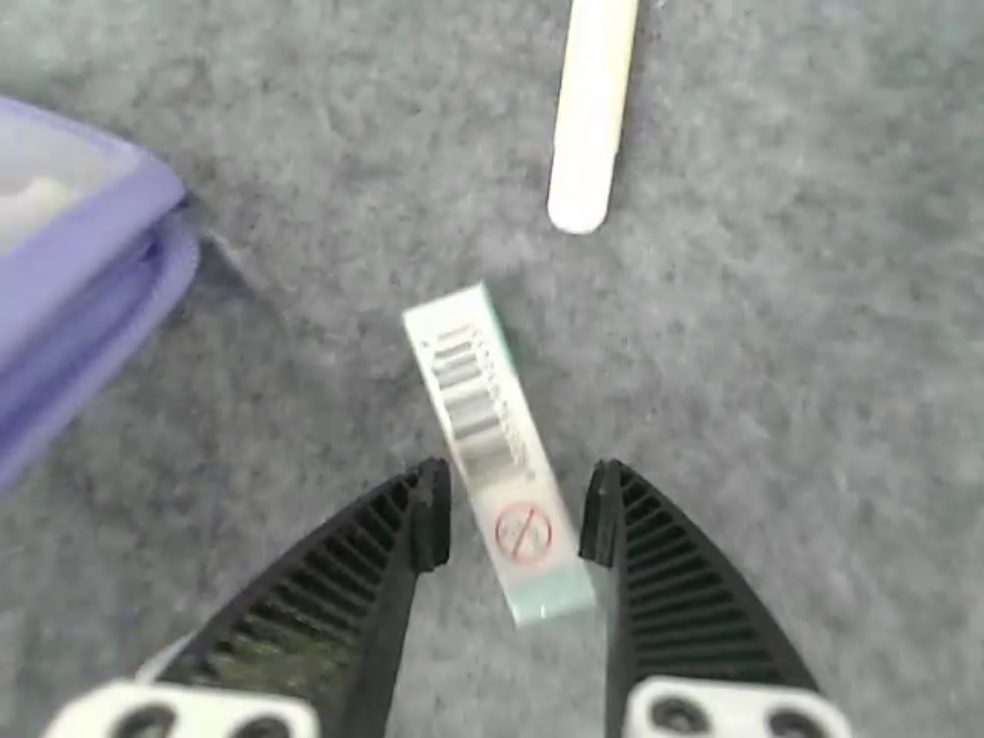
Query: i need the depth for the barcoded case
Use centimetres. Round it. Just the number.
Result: 12
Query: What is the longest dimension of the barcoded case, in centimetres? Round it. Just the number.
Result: 6
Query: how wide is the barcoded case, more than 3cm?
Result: No.
